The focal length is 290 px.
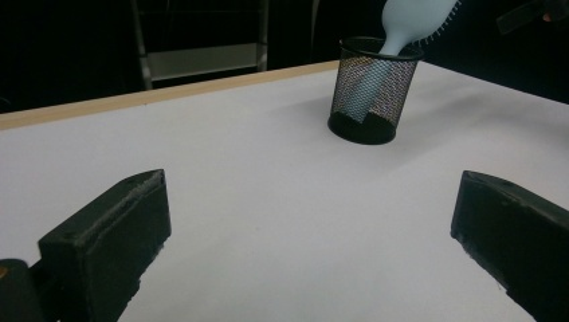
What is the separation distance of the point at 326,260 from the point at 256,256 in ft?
0.16

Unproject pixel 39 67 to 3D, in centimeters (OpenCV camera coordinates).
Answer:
(-98.7, -37.6, 116.5)

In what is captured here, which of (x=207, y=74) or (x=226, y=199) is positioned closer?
(x=226, y=199)

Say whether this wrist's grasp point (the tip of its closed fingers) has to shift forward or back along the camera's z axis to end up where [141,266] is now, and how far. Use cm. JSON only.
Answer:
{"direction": "back", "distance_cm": 4.2}

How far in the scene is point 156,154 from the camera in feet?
0.93

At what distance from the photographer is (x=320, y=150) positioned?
0.32 metres

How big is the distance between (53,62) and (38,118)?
108.0 cm

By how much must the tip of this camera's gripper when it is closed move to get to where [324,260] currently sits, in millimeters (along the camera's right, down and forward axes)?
(18, 62, 87)

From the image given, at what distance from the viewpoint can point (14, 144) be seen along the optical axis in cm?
27.9

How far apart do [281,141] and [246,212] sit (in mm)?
115

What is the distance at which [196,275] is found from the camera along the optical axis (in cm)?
18.4

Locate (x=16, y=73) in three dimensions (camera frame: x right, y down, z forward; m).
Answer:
(-1.069, -0.351, 1.155)

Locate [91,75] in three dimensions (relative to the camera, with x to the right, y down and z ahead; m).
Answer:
(-0.828, -0.366, 1.242)

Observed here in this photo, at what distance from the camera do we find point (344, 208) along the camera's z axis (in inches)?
9.67

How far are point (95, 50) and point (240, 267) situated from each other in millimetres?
1360

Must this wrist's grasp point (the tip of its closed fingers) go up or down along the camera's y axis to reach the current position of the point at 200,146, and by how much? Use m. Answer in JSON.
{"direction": "up", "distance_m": 0.022}

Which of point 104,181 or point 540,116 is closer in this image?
point 104,181

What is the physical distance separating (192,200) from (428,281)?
0.18 m

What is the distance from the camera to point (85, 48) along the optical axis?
1.18 metres

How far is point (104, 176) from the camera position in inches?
9.91

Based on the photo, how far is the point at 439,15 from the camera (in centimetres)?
29.3

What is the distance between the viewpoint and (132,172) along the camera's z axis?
0.26 m

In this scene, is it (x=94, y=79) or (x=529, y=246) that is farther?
(x=94, y=79)

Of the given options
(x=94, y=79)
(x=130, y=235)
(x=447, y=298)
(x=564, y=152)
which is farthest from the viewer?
(x=94, y=79)

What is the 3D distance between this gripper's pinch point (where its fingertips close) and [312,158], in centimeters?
18.9

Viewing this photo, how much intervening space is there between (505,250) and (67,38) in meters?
1.49

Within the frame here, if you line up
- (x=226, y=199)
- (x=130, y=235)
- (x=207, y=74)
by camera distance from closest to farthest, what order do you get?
(x=130, y=235) → (x=226, y=199) → (x=207, y=74)
